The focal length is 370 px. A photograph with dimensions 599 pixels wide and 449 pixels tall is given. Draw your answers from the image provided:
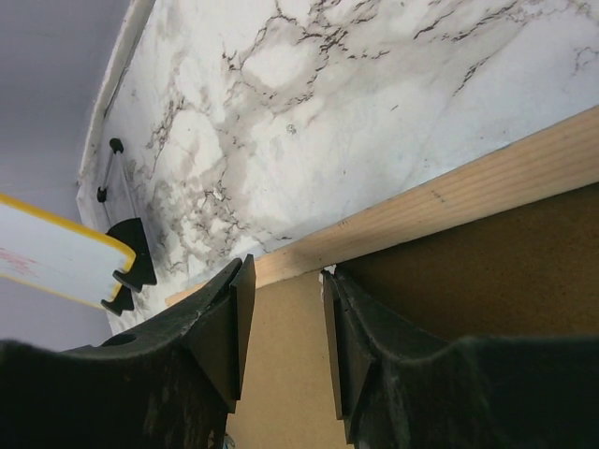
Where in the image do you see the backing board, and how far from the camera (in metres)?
(281, 373), 0.209 metres

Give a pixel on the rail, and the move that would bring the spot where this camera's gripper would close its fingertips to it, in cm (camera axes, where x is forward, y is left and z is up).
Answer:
[449,201], offset (-4.6, -4.8, 2.7)

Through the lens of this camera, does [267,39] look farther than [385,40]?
Yes

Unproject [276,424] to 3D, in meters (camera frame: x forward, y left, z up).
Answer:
(0.227, 0.016, -0.123)

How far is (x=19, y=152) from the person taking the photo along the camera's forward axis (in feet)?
1.737

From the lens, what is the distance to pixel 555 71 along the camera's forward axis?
0.090 meters

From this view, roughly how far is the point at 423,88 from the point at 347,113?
3.4cm

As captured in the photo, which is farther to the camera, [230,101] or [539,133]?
[230,101]

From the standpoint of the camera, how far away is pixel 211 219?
25.7 centimetres

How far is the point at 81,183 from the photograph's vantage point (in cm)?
65.2

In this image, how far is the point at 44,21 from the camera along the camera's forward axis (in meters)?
0.302

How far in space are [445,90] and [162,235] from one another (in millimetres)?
300

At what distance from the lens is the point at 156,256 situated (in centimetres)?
37.6

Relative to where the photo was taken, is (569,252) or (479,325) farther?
(479,325)

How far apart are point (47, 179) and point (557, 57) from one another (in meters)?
0.776

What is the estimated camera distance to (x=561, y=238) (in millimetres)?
89

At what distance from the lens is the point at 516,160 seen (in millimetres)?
89

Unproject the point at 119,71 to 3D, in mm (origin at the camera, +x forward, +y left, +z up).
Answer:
(351, 177, 151)

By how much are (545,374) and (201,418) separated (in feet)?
0.251
